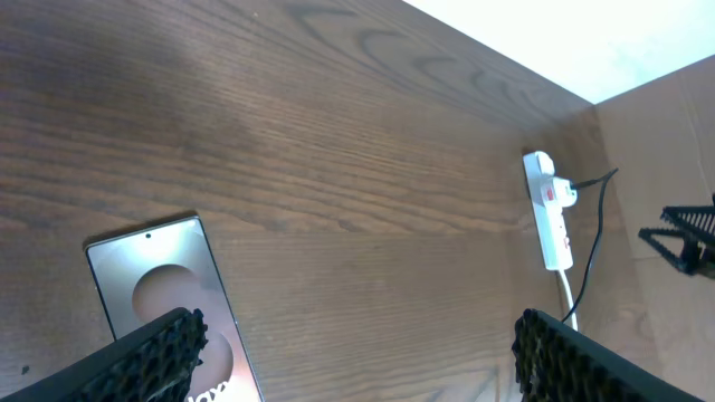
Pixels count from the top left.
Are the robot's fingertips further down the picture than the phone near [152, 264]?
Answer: Yes.
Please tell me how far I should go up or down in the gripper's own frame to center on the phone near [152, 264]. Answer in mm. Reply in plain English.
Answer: For the arm to point straight at the phone near [152, 264], its up/down shift in the gripper frame is 82 millimetres down.
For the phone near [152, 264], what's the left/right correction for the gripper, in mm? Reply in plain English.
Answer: The left/right displacement of the phone near [152, 264] relative to the tool tip is 149 millimetres to the left.
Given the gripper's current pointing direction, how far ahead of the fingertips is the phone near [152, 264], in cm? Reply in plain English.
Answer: Counting only the direction the gripper points, the phone near [152, 264] is ahead of the jaw tips by 14.1 centimetres.
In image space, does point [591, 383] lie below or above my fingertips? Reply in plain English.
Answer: In the photo, point [591, 383] is below the fingertips.
